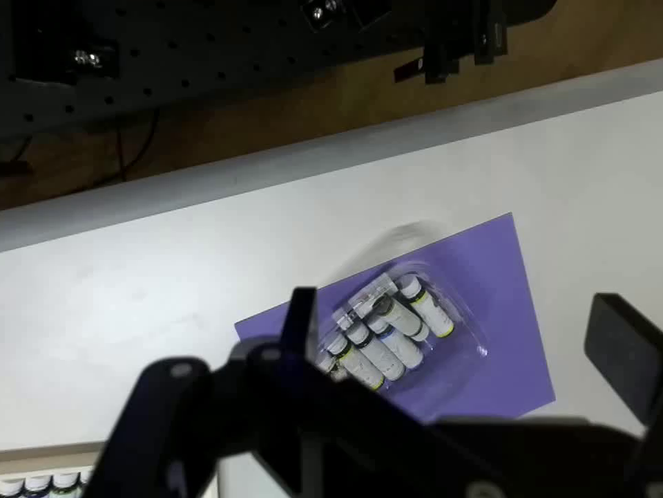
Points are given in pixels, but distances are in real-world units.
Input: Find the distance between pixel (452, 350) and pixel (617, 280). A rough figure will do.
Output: I'd say 23 centimeters.
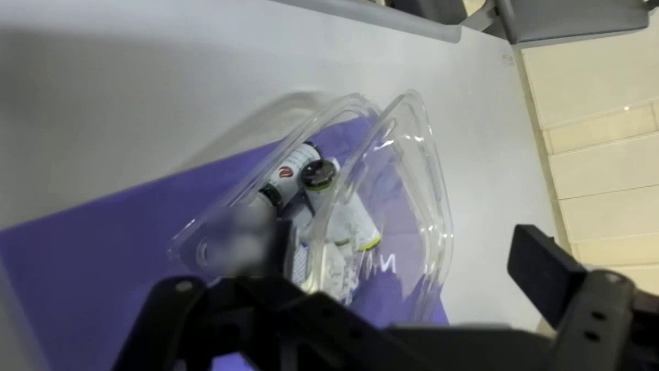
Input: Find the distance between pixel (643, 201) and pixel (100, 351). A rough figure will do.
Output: I'd say 436 centimeters.
